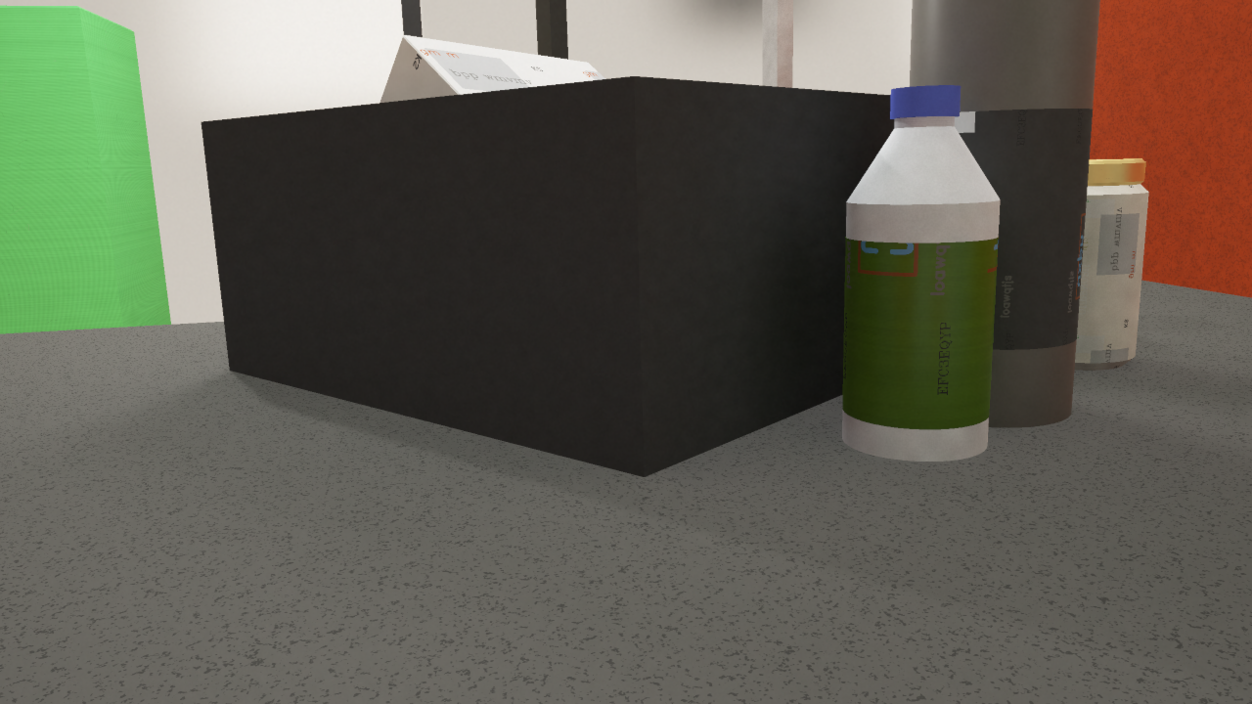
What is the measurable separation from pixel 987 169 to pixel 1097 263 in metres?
0.167

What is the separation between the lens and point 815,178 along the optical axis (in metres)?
0.493

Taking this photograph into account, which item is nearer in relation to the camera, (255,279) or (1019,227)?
(1019,227)

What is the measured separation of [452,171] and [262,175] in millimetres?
186

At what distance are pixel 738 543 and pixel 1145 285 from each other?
2.566 ft

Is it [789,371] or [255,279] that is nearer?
[789,371]

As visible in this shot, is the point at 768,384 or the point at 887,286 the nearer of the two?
the point at 887,286

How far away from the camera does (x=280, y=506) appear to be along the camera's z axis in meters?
0.388

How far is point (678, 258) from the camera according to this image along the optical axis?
16.24 inches

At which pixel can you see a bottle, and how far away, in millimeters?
(920, 289), 407 millimeters

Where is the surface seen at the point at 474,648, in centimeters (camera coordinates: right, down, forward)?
(-4.4, 8.6, 27.0)

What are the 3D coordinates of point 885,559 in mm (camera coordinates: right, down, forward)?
(89, 71, 321)

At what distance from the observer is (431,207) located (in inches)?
18.79

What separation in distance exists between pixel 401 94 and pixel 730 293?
0.250 meters

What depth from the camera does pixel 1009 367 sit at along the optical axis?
0.463m

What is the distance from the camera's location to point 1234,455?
419 mm

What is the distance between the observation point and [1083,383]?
553 millimetres

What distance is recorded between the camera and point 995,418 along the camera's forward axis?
469 mm
